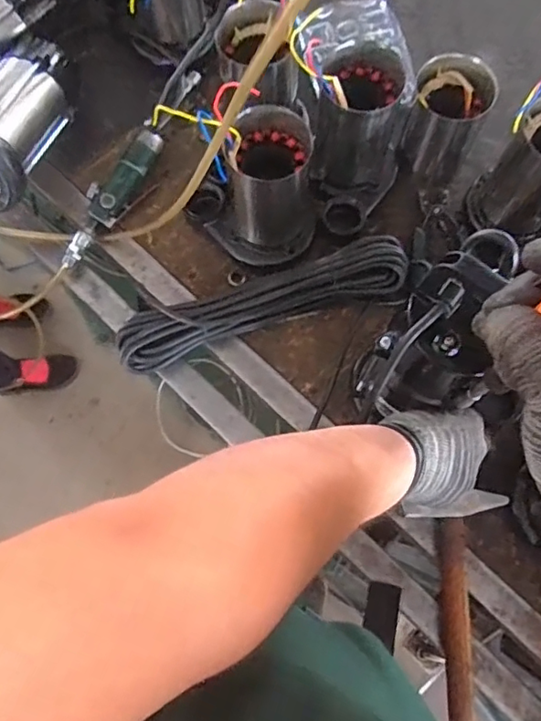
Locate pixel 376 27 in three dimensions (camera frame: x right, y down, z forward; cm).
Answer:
(14.9, -47.0, 76.3)

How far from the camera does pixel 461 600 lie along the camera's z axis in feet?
1.860

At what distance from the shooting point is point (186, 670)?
8.39 inches

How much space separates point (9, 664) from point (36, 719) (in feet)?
0.061

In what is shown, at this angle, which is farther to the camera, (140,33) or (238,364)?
(140,33)

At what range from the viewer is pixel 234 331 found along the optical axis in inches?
25.82

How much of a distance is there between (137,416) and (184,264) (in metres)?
0.814

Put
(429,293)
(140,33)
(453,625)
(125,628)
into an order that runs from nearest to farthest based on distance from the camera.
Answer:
1. (125,628)
2. (429,293)
3. (453,625)
4. (140,33)

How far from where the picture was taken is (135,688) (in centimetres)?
19.3

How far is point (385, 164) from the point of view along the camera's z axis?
71.4cm

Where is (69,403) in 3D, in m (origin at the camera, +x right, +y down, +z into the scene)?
(-0.539, 0.117, 1.453)

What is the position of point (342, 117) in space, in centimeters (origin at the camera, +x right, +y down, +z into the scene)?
(7.9, -26.9, 59.7)

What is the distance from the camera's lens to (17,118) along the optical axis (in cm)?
64.8

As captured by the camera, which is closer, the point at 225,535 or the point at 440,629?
the point at 225,535

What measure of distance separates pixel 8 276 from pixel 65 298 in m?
0.261

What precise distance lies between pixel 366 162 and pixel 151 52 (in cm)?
36.1

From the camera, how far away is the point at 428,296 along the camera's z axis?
0.393 metres

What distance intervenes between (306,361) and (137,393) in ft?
2.887

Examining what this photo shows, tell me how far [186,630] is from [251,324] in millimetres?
473

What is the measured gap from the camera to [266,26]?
618mm

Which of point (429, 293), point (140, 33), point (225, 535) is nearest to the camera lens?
point (225, 535)

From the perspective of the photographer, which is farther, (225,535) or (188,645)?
(225,535)

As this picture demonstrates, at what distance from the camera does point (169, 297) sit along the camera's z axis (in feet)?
2.268
